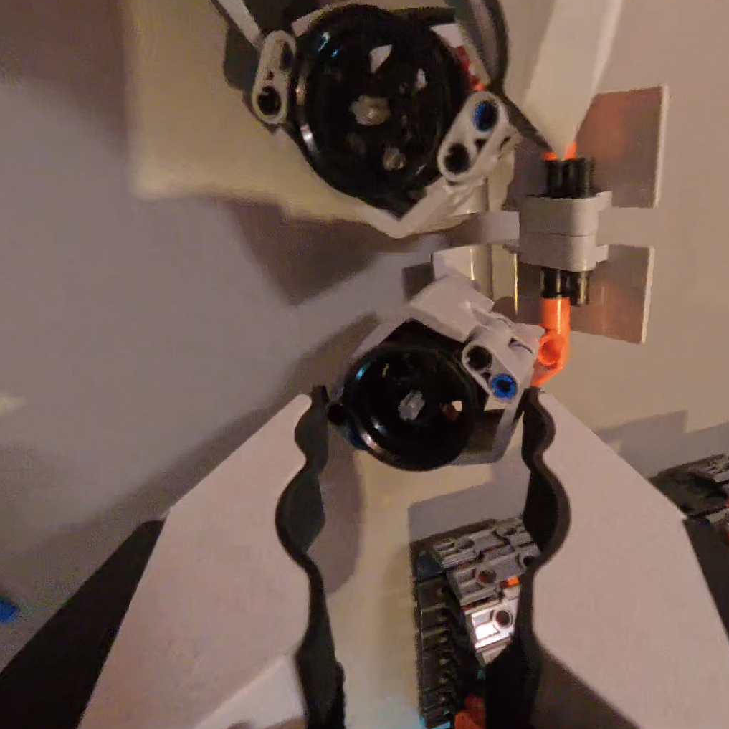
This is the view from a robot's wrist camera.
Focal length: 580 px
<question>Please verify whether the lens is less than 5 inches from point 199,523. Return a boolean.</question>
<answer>true</answer>
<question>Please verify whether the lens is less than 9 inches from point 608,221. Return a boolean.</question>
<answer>true</answer>
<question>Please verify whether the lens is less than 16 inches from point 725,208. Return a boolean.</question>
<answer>true</answer>
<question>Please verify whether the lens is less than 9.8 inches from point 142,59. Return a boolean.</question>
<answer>true</answer>
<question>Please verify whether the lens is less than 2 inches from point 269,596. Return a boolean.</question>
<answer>false</answer>
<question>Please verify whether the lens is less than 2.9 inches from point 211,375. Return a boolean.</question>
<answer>false</answer>
